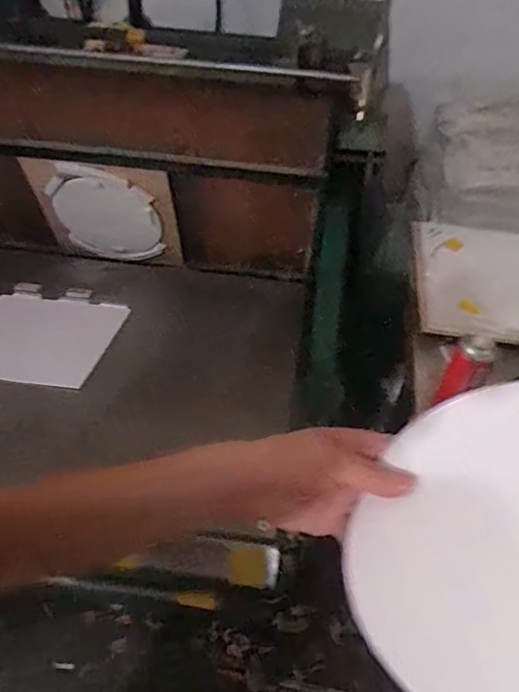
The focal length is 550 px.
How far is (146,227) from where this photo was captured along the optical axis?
1.266 meters

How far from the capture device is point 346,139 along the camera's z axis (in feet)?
3.303

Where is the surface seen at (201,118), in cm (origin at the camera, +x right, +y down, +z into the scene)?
(-10.0, -39.2, 94.7)

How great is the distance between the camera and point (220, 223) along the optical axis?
119.5cm

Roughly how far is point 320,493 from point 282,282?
921mm

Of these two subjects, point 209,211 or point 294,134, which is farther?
point 209,211

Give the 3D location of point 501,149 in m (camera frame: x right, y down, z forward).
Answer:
(0.791, -0.640, 1.790)

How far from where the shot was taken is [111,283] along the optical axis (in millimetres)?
1225

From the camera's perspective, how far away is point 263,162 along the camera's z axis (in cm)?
105.9

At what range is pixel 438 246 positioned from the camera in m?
1.207

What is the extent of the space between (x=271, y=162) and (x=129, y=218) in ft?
1.237

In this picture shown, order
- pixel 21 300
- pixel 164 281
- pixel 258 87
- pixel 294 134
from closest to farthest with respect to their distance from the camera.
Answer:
pixel 258 87
pixel 294 134
pixel 21 300
pixel 164 281

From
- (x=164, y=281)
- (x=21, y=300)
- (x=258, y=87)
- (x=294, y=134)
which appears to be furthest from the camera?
(x=164, y=281)

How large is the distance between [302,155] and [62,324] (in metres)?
0.569

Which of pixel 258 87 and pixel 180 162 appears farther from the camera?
pixel 180 162

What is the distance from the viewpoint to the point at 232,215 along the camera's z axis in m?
1.175

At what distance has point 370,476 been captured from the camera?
39.7cm

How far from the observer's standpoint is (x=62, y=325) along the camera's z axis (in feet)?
3.562

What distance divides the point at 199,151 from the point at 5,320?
50.0cm

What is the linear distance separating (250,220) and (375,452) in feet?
2.930

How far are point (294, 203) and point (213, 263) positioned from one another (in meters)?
0.263

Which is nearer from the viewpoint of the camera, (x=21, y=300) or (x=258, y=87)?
(x=258, y=87)

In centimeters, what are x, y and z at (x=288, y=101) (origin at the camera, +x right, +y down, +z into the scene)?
(4.7, -39.6, 88.9)
